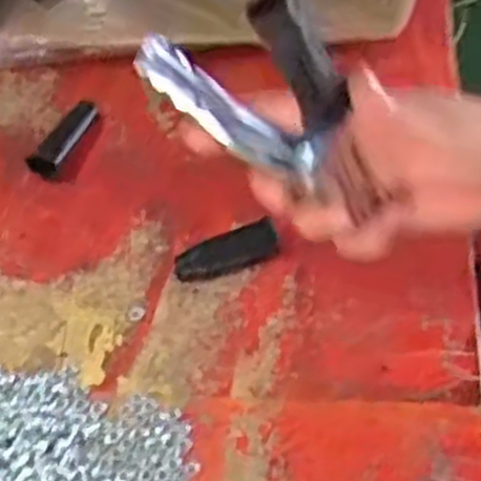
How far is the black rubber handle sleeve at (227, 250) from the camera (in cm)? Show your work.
Endpoints: (174, 275), (278, 234)
Actual size ≈ 6.7 cm
Size in pixels = √((278 − 174)² + (275 − 234)²) = 112 px
Focal length ≈ 840 px
Depth = focal length × actual size / size in pixels = 840 × 6.7 / 112 = 50.2 cm
